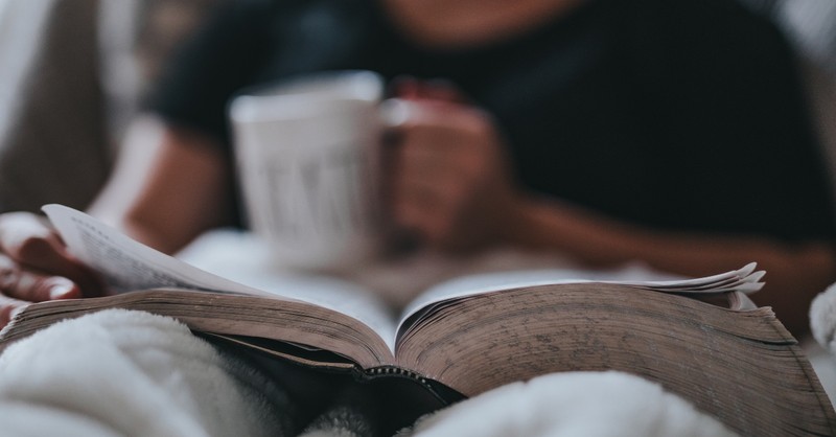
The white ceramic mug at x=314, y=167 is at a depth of 48 cm.
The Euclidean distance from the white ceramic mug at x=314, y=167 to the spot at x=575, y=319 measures 22 cm.
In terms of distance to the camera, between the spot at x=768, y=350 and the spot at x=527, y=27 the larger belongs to the spot at x=527, y=27.
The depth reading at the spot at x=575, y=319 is 31 cm.
